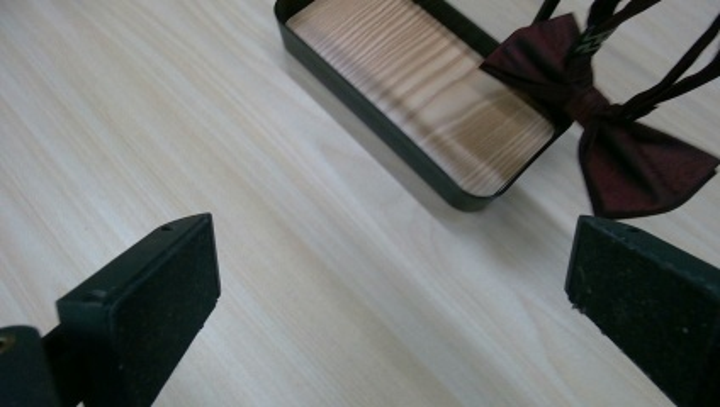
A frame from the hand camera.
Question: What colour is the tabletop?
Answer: The tabletop is a pale beige with a light wood grain.

Question: Tell me the distance from the viewpoint to point (678,55). I need it in cm. No need to be exact. Tell me briefly.
Answer: About 28 cm from the camera.

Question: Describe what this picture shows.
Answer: Two dark gripper fingers are spread over a pale wood-grain table, with a dark-rimmed tray with a wood-look inside and a dark red bow tie with dark straps near the top.

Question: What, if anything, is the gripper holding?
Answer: The gripper is open and isn't holding anything.

